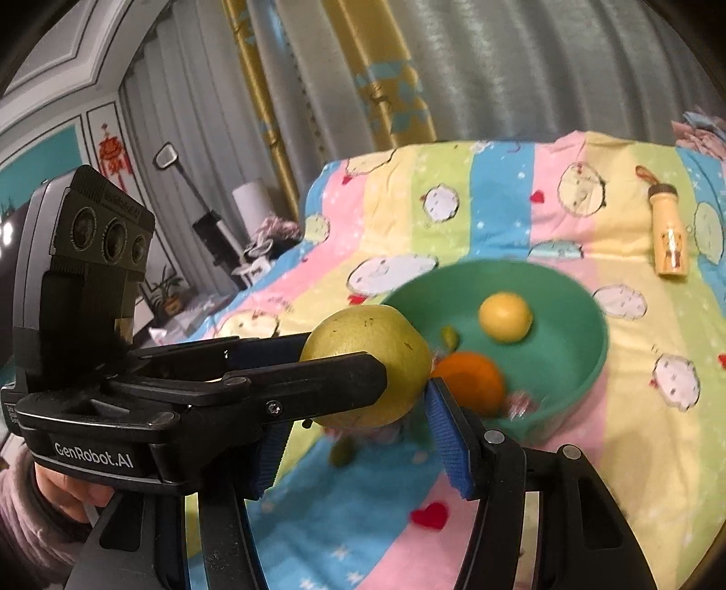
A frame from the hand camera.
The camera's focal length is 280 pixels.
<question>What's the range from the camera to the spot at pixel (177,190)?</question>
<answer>The depth is 154.2 cm.</answer>
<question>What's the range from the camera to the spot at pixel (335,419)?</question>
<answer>The depth is 11.1 cm.</answer>
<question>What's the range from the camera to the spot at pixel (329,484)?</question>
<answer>The depth is 20.1 cm.</answer>
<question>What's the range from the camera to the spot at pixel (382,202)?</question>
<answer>The depth is 58.3 cm.</answer>
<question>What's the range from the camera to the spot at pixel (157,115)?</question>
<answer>The depth is 122.1 cm.</answer>
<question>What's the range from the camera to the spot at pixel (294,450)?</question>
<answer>The depth is 24.3 cm.</answer>
